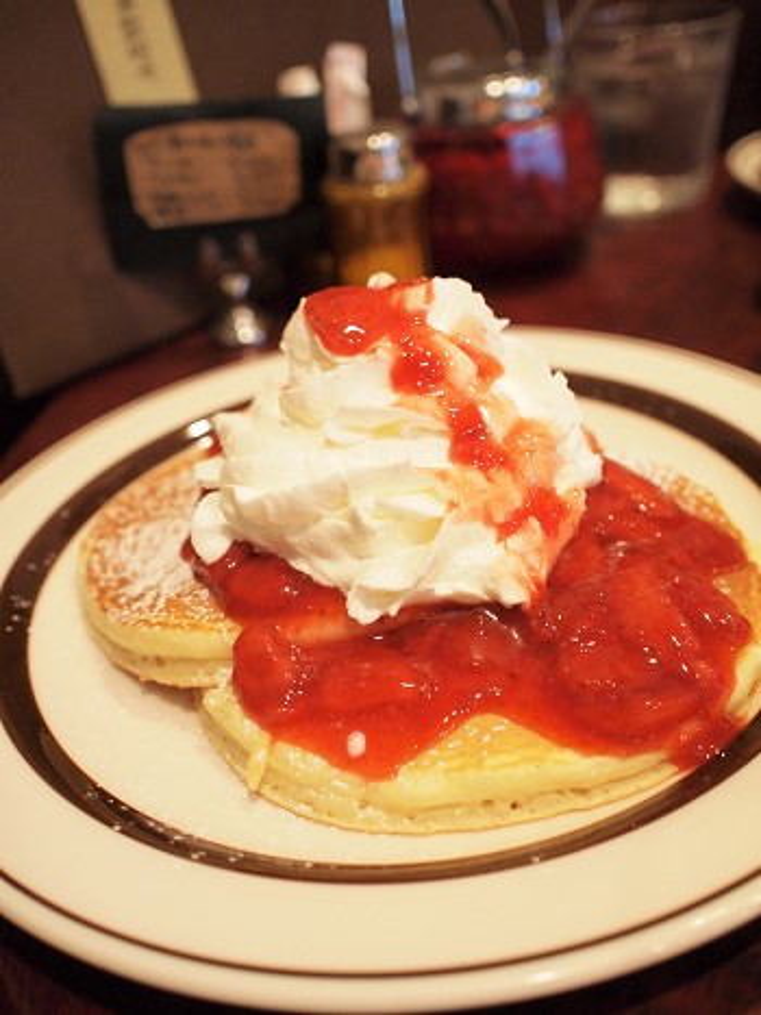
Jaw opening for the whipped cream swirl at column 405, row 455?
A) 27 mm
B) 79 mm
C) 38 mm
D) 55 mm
B
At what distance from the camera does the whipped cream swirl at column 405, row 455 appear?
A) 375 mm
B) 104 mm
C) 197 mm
A
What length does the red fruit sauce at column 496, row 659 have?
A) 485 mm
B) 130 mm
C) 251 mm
B
